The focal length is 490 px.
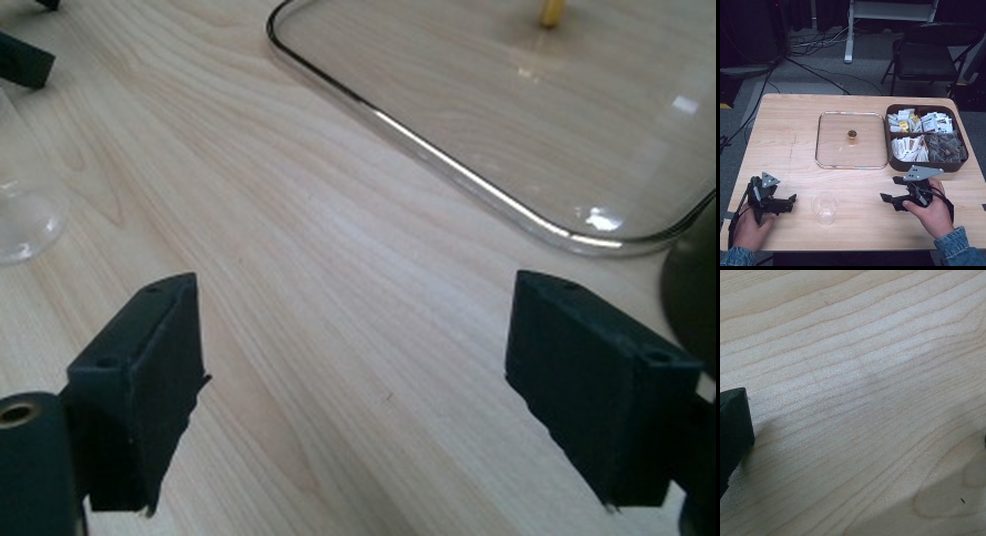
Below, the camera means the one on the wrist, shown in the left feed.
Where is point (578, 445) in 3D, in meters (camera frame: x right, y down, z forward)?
(0.036, 0.029, 0.083)

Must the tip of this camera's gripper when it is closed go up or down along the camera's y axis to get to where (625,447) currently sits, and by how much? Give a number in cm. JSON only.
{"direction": "down", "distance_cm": 2.0}

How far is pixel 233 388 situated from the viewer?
16.6 centimetres

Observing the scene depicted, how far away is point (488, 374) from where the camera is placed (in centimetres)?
16.8

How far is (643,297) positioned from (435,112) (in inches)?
4.88

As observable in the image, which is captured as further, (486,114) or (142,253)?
(486,114)

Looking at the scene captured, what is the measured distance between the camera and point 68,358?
17.3 cm

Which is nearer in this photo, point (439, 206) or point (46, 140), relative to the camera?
point (439, 206)

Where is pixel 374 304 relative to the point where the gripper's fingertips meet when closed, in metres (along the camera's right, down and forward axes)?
(0.008, 0.007, 0.071)

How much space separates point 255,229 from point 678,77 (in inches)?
8.63

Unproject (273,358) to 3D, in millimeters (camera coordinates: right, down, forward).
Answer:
(-30, 32, 172)

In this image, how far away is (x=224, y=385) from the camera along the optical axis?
6.57 inches

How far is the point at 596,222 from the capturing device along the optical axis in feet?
0.666

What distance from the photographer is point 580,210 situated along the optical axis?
0.677 ft

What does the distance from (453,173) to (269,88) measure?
0.113m

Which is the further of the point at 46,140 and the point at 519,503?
the point at 46,140

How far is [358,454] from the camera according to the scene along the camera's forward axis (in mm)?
154

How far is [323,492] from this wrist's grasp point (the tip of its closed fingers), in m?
0.072

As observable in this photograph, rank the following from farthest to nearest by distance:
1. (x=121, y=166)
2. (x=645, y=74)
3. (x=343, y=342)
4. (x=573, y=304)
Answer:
1. (x=645, y=74)
2. (x=121, y=166)
3. (x=343, y=342)
4. (x=573, y=304)

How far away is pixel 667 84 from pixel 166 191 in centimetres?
24.7

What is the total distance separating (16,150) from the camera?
17.7 cm

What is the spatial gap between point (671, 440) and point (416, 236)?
0.135 meters

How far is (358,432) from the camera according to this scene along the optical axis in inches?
6.22

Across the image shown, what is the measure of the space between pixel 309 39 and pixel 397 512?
0.254m

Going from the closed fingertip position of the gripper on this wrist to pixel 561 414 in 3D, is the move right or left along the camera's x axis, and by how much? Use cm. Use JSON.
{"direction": "right", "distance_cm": 3.7}

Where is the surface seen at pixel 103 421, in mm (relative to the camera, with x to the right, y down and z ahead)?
(-35, 21, 63)

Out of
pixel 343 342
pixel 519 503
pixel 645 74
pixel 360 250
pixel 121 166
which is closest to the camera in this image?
pixel 519 503
